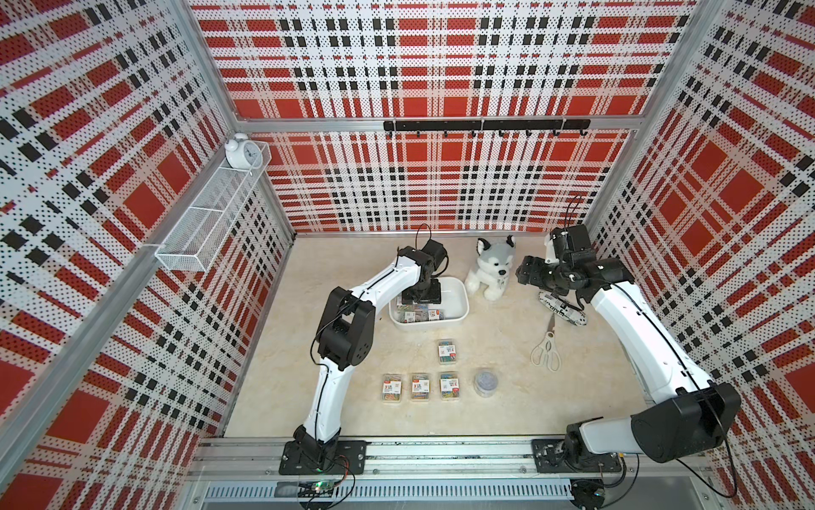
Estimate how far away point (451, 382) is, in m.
0.85
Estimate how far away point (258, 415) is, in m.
0.82
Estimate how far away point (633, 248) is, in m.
1.00
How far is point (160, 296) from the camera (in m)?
0.66
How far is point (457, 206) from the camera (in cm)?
121.3
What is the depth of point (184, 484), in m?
0.72
